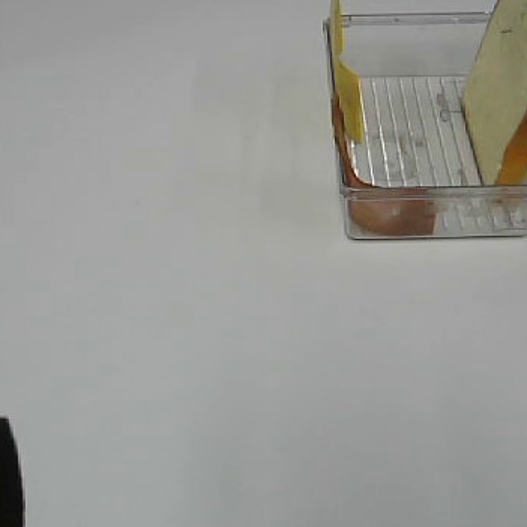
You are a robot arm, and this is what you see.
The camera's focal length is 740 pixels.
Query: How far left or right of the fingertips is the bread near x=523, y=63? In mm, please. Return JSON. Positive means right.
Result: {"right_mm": 134}
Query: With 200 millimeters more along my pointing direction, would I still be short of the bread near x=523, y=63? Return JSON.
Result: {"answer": true}
